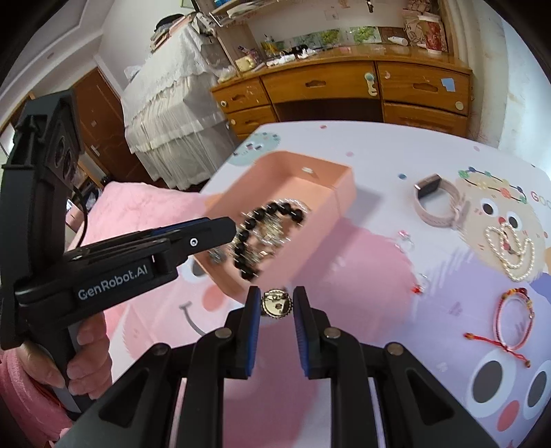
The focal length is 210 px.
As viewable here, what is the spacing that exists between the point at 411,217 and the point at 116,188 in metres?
1.699

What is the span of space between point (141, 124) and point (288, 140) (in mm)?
1697

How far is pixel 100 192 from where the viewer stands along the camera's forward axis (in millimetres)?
1947

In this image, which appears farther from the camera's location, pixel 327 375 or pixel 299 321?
pixel 299 321

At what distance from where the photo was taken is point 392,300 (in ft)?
0.528

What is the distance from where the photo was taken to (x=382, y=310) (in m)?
0.160

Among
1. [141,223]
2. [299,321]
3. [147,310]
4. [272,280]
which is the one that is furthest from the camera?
[141,223]

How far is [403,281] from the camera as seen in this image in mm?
166

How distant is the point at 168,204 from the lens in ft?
2.185

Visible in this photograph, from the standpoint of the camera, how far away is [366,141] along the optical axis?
29.0cm

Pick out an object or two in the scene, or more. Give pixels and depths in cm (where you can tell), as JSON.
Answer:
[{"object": "cartoon tablecloth", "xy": [376, 313], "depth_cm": 16.1}, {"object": "pink watch band", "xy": [437, 203]}, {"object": "pearl bracelet", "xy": [513, 251]}, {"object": "box", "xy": [341, 193], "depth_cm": 20.6}, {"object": "round gold brooch", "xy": [276, 306], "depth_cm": 12.3}, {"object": "red cord", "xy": [513, 321]}]

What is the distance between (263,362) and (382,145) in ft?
1.070

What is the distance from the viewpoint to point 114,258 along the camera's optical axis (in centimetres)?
6.1

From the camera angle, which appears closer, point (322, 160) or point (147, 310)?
point (322, 160)

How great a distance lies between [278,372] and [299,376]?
0.064 ft

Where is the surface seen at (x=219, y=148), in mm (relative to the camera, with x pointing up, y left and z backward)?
(546, 353, -1184)

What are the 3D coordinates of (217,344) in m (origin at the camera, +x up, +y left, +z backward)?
(-0.038, 0.021, -0.067)

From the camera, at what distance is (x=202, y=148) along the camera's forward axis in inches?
48.06
